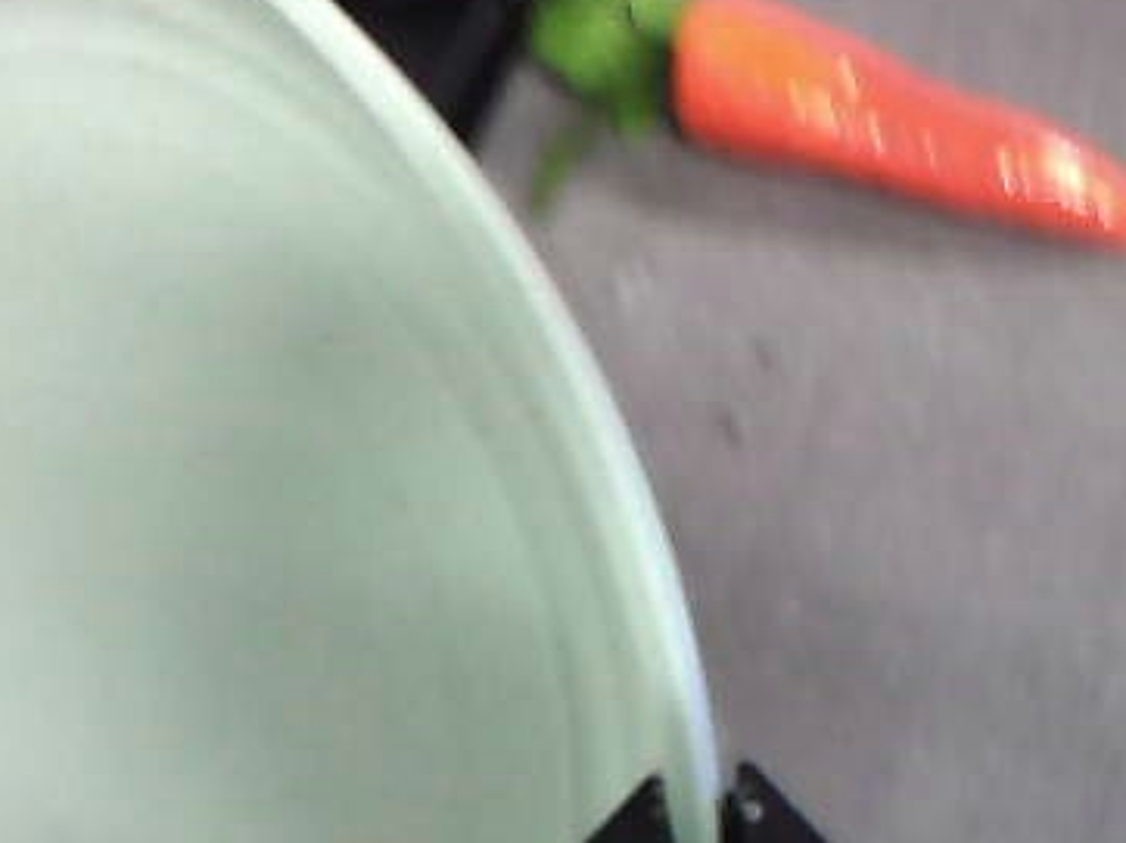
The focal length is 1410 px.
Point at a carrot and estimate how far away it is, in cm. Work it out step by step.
Position in the image: (760, 82)
Edge pixels: (834, 173), (867, 40)
Span in the image = sqrt((867 - 834)**2 + (173 - 40)**2) = 137 px
True span ~ 3.9 cm
Distance = focal length * true span / span in the image = 1410 * 3.9 / 137 = 40.1 cm
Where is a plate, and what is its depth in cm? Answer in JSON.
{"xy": [194, 620], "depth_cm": 17.0}
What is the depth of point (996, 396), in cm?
39.3
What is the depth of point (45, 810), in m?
0.189
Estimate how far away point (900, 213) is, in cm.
41.7
